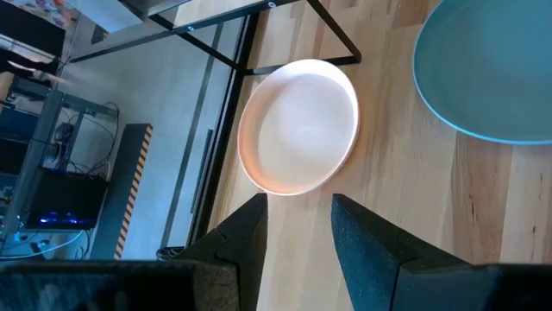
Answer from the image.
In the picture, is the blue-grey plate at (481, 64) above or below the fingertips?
Above

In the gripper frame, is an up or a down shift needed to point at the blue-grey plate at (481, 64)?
up

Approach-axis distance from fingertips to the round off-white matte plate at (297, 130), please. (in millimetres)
283

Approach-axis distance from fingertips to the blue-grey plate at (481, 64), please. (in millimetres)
193

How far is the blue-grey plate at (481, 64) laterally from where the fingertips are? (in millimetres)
right: 191

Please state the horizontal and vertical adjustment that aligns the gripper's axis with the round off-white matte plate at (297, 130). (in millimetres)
right: 17, down: 41

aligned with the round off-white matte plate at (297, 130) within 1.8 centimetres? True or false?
False

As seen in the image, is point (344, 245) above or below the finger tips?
Below

